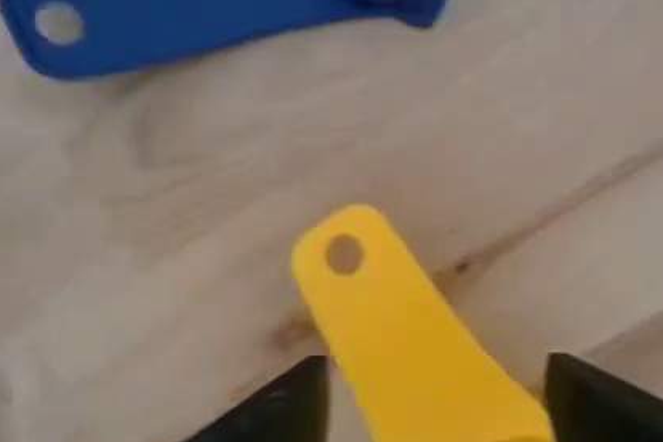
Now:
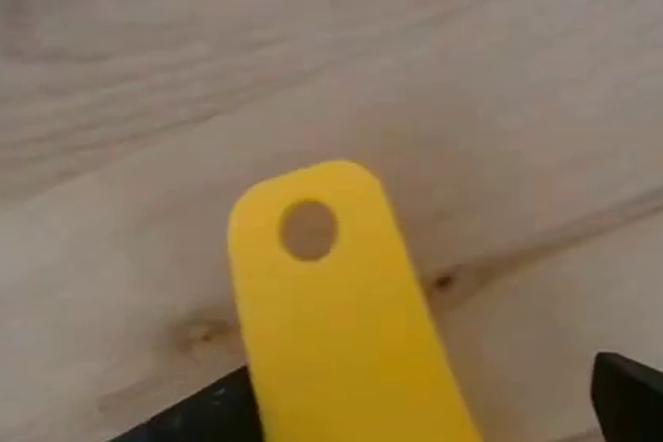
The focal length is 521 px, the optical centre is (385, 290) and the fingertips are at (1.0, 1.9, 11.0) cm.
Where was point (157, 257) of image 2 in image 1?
[257, 285]
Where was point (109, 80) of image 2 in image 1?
[211, 171]
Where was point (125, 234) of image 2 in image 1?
[232, 274]
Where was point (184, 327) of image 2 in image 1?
[285, 331]
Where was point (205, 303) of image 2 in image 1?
[296, 312]
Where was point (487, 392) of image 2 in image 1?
[506, 338]
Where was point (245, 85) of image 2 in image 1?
[305, 159]
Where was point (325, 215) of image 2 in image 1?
[354, 242]
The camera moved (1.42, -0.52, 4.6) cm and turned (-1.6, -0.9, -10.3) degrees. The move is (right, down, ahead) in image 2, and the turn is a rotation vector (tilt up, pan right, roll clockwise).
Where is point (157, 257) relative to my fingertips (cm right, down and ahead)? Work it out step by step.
In image 1: (257, 285)
Lens distortion: small
Without the rotation = (257, 285) rotated by (1.6, 0.9, 10.3) degrees = (270, 249)
Shift in x = 270 - 157 = 113 px
Pixels from centre = 270 - 385 = -115 px
Depth = (focal length · move right - pixels from centre · move ahead) / shift = (521 · 1.42 - (-115) · 4.6) / 113 = (739.82 - (-529)) / 113 = 1268.82 / 113 = 11.2 cm
Right of the camera = (x - centre x) · depth / focal length = (157 - 385) · 11.2 / 521 = -4.9 cm
Down from the camera = (y - centre y) · depth / focal length = (257 - 290) · 11.2 / 521 = -0.7 cm
Offset = (right, down, depth) - fingertips = (-4.9, -0.7, 11.2) - (1.0, 1.9, 11.0) = (-5.9, -2.6, 0.2) cm
If I closed now, would that point be between the fingertips? no
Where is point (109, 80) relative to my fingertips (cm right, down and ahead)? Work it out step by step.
In image 1: (211, 171)
Lens distortion: small
Without the rotation = (211, 171) rotated by (1.6, 0.9, 10.3) degrees = (244, 128)
Shift in x = 244 - 109 = 135 px
Pixels from centre = 244 - 385 = -141 px
Depth = (focal length · move right - pixels from centre · move ahead) / shift = (521 · 1.42 - (-141) · 4.6) / 135 = (739.82 - (-648.6)) / 135 = 1388.42 / 135 = 10.3 cm
Right of the camera = (x - centre x) · depth / focal length = (109 - 385) · 10.3 / 521 = -5.5 cm
Down from the camera = (y - centre y) · depth / focal length = (80 - 290) · 10.3 / 521 = -4.2 cm
Offset = (right, down, depth) - fingertips = (-5.5, -4.2, 10.3) - (1.0, 1.9, 11.0) = (-6.5, -6.1, -0.7) cm
If I closed now, would that point be between the fingertips? no
